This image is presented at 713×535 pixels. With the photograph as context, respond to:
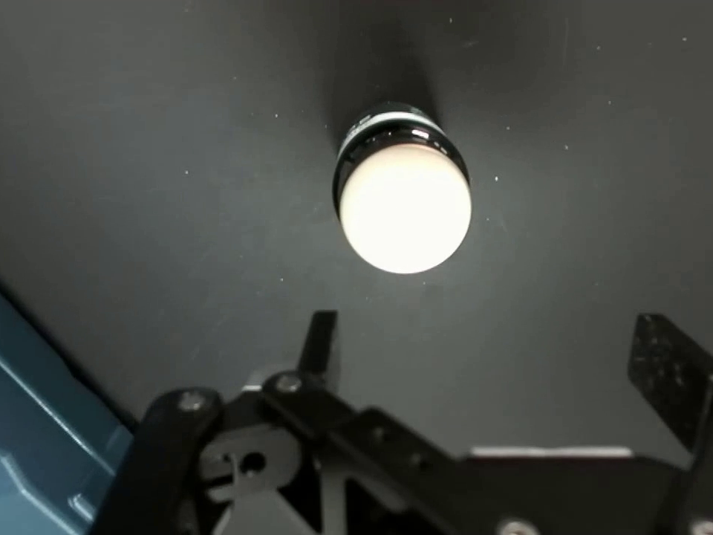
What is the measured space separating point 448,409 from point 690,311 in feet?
0.603

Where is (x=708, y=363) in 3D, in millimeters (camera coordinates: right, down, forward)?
(82, 22, 123)

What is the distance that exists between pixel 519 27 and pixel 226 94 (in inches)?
6.67

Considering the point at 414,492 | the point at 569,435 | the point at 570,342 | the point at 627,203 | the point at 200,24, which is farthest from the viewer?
the point at 569,435

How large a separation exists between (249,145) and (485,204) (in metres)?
0.148

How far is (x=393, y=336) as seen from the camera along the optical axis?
37.9 centimetres

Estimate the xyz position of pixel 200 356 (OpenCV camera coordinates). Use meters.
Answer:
(-0.108, 0.062, 0.386)

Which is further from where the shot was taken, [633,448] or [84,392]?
[633,448]

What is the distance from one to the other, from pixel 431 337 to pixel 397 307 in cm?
3.4

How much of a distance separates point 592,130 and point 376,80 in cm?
13.3

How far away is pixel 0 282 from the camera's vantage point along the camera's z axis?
1.195 ft

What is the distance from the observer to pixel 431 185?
21.6 centimetres

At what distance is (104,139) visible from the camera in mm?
328

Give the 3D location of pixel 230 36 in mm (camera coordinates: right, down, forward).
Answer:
(-69, -127, 305)

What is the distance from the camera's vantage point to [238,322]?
1.230 feet

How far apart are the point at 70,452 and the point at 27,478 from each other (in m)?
0.030

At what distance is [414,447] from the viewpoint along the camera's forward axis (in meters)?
0.087

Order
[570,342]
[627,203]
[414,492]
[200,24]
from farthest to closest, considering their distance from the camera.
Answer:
[570,342] → [627,203] → [200,24] → [414,492]

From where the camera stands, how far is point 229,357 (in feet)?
1.267

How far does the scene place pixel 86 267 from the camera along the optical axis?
0.360m

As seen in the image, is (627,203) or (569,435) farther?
(569,435)

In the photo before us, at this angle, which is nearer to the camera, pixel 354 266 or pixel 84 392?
pixel 354 266

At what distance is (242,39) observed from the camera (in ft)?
1.000
